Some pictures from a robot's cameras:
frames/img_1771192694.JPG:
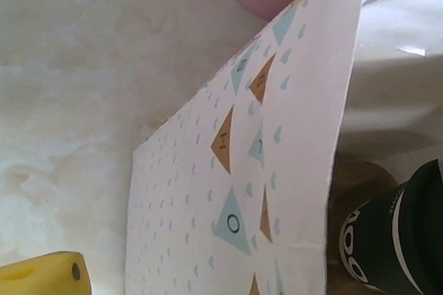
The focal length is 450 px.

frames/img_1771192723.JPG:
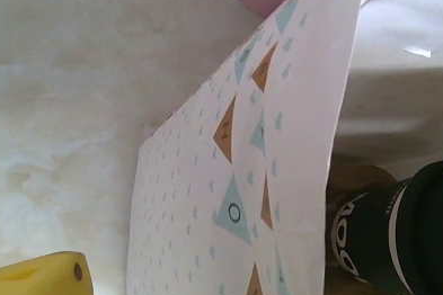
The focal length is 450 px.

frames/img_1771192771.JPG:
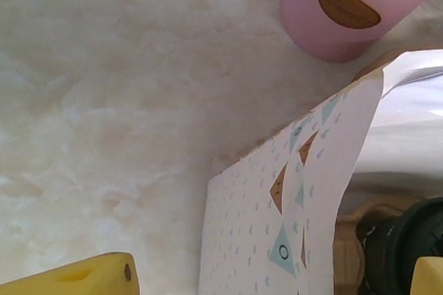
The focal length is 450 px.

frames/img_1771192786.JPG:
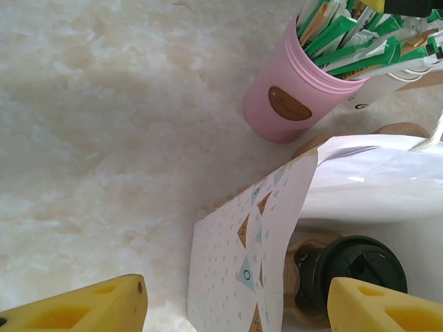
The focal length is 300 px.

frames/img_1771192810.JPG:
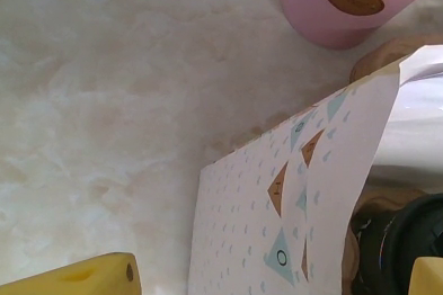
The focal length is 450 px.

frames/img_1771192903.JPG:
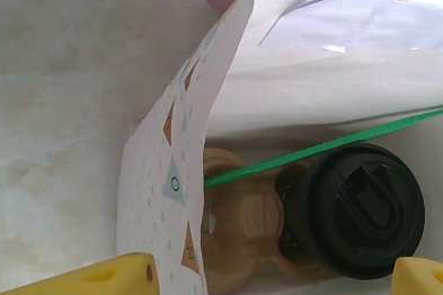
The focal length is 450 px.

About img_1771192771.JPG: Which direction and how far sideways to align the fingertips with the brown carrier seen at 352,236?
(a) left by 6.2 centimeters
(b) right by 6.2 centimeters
(b) right by 6.2 centimeters
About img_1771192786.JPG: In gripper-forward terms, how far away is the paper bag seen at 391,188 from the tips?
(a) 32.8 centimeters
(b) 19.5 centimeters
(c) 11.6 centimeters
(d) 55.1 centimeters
(c) 11.6 centimeters
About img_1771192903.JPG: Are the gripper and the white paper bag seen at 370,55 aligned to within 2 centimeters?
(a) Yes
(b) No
(b) No
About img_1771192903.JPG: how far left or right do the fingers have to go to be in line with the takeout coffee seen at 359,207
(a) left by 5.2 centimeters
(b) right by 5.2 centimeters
(b) right by 5.2 centimeters
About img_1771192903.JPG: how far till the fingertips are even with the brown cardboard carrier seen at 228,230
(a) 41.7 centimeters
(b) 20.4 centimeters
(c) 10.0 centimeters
(b) 20.4 centimeters
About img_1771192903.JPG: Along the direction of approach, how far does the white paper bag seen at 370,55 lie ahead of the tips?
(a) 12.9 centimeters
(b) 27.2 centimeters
(a) 12.9 centimeters
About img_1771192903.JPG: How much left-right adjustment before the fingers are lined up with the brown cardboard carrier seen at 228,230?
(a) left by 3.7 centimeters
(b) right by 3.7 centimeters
(a) left by 3.7 centimeters
